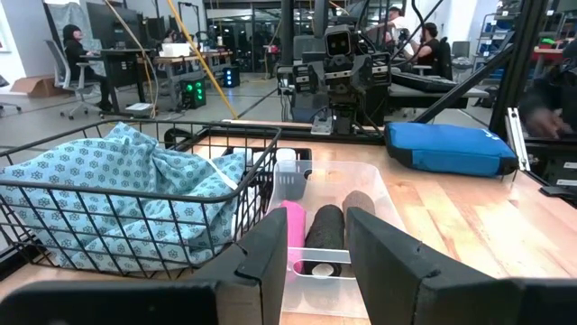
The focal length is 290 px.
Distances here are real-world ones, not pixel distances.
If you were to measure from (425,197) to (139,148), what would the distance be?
44.5cm

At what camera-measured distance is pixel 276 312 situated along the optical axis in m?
0.079

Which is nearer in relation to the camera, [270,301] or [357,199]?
[270,301]

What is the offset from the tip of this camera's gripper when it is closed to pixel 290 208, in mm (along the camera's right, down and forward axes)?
(-10, 33, 248)

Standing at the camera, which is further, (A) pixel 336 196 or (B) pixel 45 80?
(B) pixel 45 80

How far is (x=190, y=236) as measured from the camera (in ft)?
0.937

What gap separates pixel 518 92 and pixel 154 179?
0.770 meters

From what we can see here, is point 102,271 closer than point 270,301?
No

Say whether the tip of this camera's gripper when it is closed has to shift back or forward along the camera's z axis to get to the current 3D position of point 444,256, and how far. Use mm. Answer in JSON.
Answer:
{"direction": "back", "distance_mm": 43}

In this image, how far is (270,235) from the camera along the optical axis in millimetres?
79

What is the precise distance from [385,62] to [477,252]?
1.139 feet

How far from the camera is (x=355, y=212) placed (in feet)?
0.327

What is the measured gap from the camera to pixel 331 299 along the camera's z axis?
0.894 feet

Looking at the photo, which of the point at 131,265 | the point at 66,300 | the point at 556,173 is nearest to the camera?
the point at 66,300

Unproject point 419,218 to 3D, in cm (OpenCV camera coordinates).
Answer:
(18.7, 7.6, 42.2)

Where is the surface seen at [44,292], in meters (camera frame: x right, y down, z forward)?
(-0.029, 0.015, 0.034)

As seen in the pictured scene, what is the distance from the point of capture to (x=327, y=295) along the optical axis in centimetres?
27.2

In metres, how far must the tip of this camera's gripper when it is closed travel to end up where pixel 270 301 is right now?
0.045

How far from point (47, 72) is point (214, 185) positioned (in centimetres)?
618.1

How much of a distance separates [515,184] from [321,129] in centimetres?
43.1

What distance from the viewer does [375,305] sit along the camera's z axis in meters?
0.080

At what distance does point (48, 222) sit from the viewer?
0.289 metres

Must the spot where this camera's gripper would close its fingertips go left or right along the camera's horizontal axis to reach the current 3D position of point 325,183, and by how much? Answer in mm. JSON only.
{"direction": "right", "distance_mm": 41}

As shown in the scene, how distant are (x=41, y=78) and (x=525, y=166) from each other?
20.607 feet

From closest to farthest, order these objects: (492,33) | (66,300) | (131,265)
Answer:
(66,300)
(131,265)
(492,33)

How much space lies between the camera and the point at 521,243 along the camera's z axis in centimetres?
37.4

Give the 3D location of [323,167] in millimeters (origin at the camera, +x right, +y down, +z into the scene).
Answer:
(46, 3, 417)
